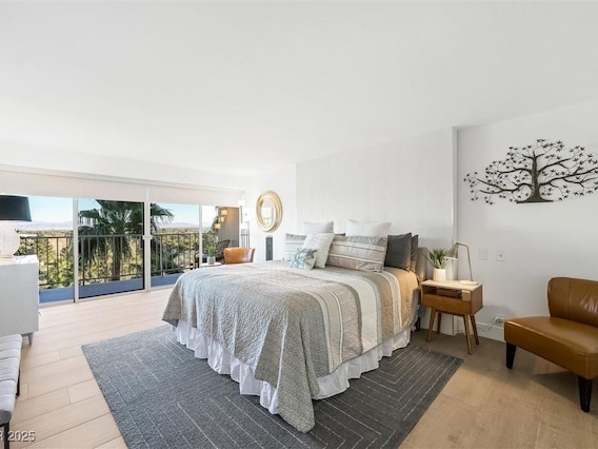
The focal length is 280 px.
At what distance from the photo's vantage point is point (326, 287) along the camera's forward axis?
2163 mm

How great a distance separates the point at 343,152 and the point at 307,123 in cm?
120

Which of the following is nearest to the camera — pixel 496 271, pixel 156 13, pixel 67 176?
pixel 156 13

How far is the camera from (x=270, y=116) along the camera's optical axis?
283 cm

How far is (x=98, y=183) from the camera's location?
15.1 ft

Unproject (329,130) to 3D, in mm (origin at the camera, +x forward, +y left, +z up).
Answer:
(3197, -360, 1094)

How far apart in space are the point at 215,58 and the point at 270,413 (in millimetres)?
2346

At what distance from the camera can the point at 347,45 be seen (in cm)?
170

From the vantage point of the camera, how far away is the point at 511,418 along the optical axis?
1648 mm

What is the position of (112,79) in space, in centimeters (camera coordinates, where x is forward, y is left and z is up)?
(217, 141, 110)

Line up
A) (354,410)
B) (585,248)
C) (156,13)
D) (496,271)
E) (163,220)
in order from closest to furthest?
1. (156,13)
2. (354,410)
3. (585,248)
4. (496,271)
5. (163,220)

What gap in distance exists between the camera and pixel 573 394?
184cm

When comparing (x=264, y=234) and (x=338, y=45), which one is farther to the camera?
(x=264, y=234)

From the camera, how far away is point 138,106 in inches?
105

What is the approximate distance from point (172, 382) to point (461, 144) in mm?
3665

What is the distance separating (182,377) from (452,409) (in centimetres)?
199

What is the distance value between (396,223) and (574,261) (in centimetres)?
170

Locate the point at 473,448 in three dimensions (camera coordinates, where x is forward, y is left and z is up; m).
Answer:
(1.43, -0.94, -1.20)

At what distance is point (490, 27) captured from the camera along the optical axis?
59.1 inches

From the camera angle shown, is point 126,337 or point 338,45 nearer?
point 338,45

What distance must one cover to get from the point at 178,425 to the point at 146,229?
161 inches

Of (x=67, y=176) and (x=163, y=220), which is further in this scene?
(x=163, y=220)

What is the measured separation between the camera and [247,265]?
3.35 m
